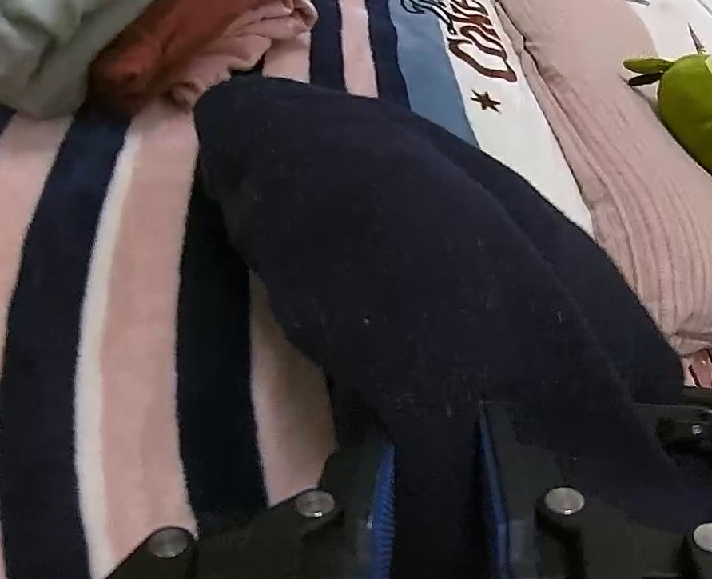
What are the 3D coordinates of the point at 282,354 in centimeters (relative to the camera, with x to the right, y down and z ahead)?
(-3.3, 2.8, 21.3)

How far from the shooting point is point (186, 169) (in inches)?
9.39

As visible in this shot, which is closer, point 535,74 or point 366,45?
point 366,45

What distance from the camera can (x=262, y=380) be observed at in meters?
0.202

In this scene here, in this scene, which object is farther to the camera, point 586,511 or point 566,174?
point 566,174

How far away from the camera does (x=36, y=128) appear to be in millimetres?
202

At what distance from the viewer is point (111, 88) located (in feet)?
0.699

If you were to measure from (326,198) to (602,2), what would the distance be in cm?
75.3

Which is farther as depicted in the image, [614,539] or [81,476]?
[81,476]

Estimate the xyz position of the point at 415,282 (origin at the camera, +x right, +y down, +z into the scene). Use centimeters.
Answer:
(1.7, -0.2, 13.8)

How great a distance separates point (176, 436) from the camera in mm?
172

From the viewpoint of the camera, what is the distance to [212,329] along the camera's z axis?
0.666 ft

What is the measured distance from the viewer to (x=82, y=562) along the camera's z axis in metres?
0.130

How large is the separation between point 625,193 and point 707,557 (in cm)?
41.9

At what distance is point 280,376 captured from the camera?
0.207m

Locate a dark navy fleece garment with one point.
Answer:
[407, 253]

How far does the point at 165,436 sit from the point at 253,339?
5.9 cm

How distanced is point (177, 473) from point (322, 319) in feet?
0.277
